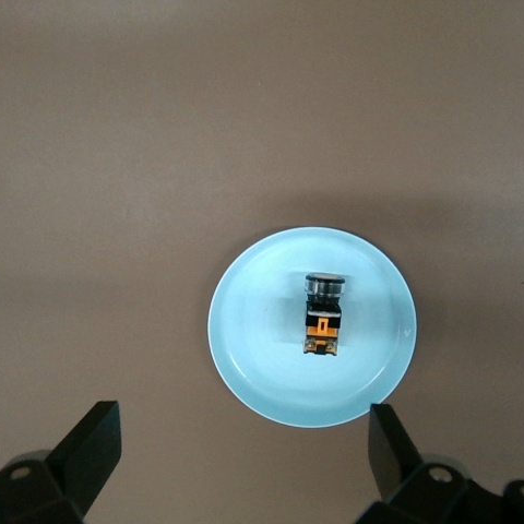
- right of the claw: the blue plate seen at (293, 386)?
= Yes.
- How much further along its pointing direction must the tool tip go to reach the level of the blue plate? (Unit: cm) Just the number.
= 22.9
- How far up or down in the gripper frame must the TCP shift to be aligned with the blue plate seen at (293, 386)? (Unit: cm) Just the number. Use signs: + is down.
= 7.1
